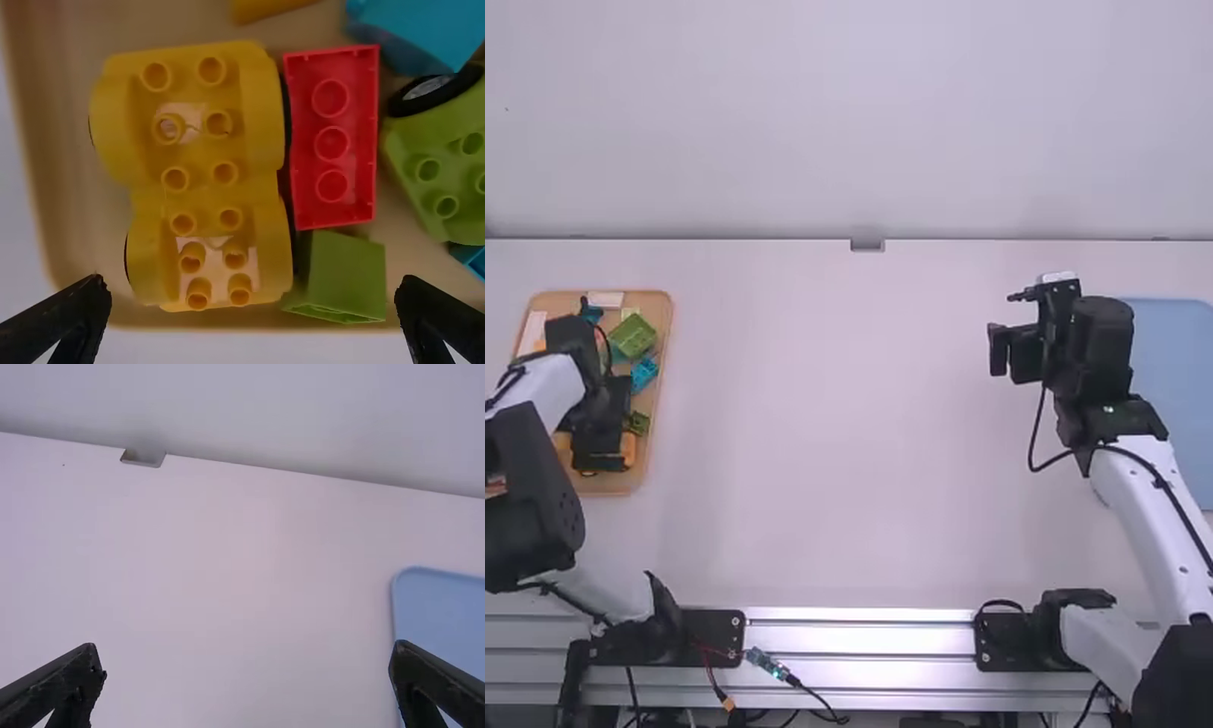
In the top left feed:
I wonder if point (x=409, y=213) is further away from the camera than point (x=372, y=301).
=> Yes
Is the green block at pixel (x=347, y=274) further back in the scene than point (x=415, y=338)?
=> Yes
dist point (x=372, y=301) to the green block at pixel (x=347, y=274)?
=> 1.3 cm
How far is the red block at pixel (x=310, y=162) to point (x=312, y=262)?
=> 3.8 cm
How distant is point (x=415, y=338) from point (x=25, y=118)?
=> 14.9 cm
